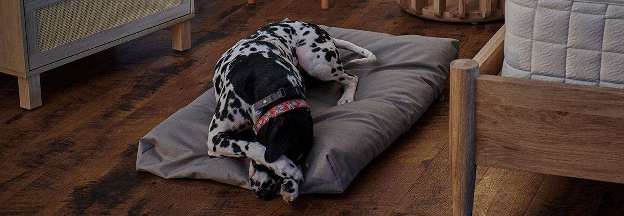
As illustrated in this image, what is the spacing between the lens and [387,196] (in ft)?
7.29

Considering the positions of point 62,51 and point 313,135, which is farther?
point 62,51

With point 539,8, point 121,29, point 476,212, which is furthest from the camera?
point 121,29

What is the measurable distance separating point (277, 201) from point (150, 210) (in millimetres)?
373

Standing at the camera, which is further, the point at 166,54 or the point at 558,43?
the point at 166,54

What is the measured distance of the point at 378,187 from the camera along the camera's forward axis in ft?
7.46

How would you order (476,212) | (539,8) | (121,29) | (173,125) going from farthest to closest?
(121,29)
(173,125)
(476,212)
(539,8)

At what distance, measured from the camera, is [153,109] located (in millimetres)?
2857

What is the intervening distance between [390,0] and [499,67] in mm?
2146

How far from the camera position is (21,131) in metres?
2.67

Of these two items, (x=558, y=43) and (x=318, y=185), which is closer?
(x=558, y=43)

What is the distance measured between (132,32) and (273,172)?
130cm

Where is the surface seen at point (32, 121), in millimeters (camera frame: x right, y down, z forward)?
(-1045, 52, 2752)

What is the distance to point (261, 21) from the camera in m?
3.90

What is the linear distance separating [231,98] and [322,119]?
362mm

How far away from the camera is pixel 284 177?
2.18 meters

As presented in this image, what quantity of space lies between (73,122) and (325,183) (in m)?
1.10

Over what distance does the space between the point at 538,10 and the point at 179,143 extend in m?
1.21

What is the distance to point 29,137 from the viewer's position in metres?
2.62

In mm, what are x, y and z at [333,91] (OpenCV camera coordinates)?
(84, -63, 2820)

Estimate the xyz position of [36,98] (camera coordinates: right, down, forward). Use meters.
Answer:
(-1.08, -0.04, 2.87)

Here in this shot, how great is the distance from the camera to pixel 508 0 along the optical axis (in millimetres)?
1923

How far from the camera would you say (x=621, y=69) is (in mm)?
1786
